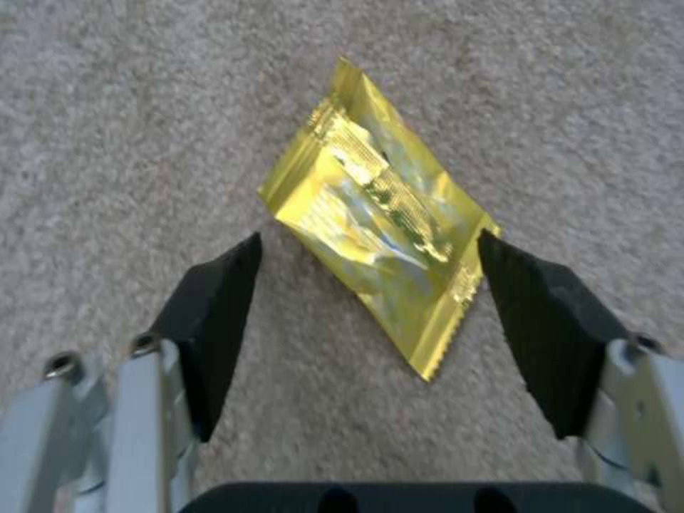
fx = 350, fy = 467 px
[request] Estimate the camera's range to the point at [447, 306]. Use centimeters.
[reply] 12.4
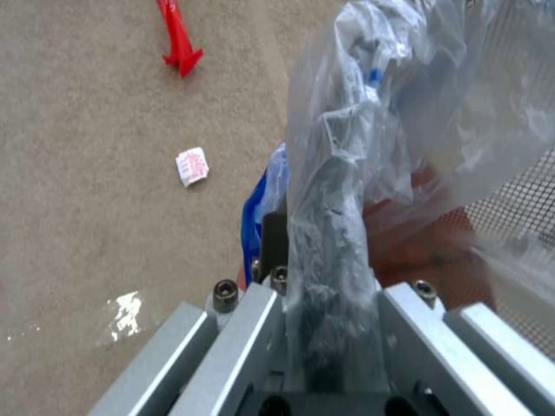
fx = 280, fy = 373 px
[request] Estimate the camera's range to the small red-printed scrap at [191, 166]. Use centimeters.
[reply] 46.5
